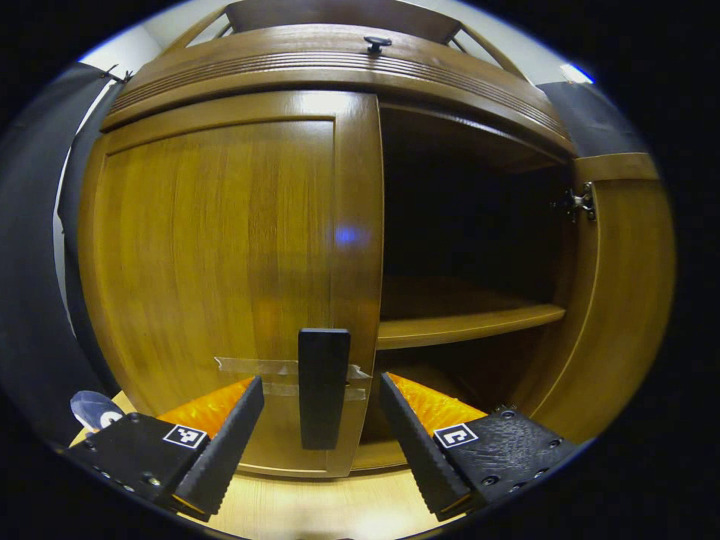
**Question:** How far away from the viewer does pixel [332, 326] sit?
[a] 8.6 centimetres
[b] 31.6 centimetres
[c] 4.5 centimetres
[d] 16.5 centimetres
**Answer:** [d]

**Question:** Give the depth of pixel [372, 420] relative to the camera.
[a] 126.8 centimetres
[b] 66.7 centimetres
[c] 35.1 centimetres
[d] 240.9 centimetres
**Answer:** [c]

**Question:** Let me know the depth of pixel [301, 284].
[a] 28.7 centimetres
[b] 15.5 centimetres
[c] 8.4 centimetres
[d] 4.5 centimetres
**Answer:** [b]

